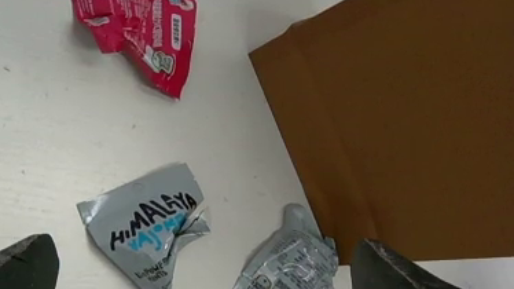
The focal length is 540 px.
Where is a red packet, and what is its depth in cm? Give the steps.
Position in the image: (140, 18)
Opposite edges: (76, 17), (191, 47)
Size in pixels = √((191 - 76)² + (47 - 17)²) = 119 px
Physical size ≈ 8.9 cm
Distance from the camera = focal length · physical size / size in pixels = 540 · 8.9 / 119 = 40.4 cm
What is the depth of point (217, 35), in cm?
45.4
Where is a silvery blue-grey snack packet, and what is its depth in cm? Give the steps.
Position in the image: (140, 223)
Opposite edges: (132, 182), (172, 277)
Size in pixels = √((172 - 132)² + (277 - 182)²) = 103 px
Physical size ≈ 7.4 cm
Distance from the camera = focal length · physical size / size in pixels = 540 · 7.4 / 103 = 38.8 cm
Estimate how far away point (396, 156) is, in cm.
40.5
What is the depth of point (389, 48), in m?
0.37
